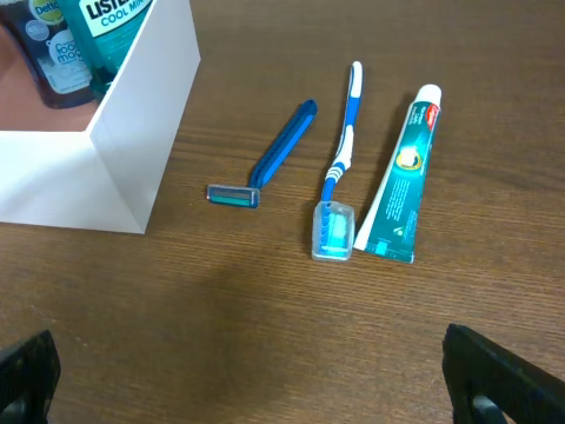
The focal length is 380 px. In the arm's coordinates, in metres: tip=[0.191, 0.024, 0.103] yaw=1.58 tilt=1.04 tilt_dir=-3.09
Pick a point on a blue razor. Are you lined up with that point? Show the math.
Blue razor: pixel (224, 194)
Spot straight below the gripper: (256, 412)
Gap right in the picture ≈ -0.020 m
Gap up in the picture ≈ 0.131 m
Picture right, in the arm's axes = (cos(yaw), sin(yaw)) = (cos(1.58), sin(1.58)) = (-0.009, 1.000)
Picture up, in the arm's axes = (-sin(yaw), cos(yaw)) = (-1.000, -0.009)
Move = gap right × picture right + gap up × picture up = -0.020 × (-0.009, 1.000) + 0.131 × (-1.000, -0.009) = (-0.131, -0.021) m
Goal = tip + move = (0.191, 0.024) + (-0.131, -0.021) = (0.060, 0.003) m
Length of the move = √((-0.131)² + (-0.021)²) = 0.133 m
Lined up (within 0.02 m)? 0.133 ≥ 0.02, so no
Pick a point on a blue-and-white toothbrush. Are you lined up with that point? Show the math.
Blue-and-white toothbrush: pixel (333, 224)
Spot straight below the gripper: (256, 412)
Gap right in the picture ≈ 0.049 m
Gap up in the picture ≈ 0.101 m
Picture right, in the arm's axes = (cos(yaw), sin(yaw)) = (cos(1.58), sin(1.58)) = (-0.009, 1.000)
Picture up, in the arm's axes = (-sin(yaw), cos(yaw)) = (-1.000, -0.009)
Move = gap right × picture right + gap up × picture up = 0.049 × (-0.009, 1.000) + 0.101 × (-1.000, -0.009) = (-0.101, 0.048) m
Goal = tip + move = (0.191, 0.024) + (-0.101, 0.048) = (0.090, 0.072) m
Length of the move = √((-0.101)² + 0.048²) = 0.112 m
Lined up (within 0.02 m)? 0.112 ≥ 0.02, so no
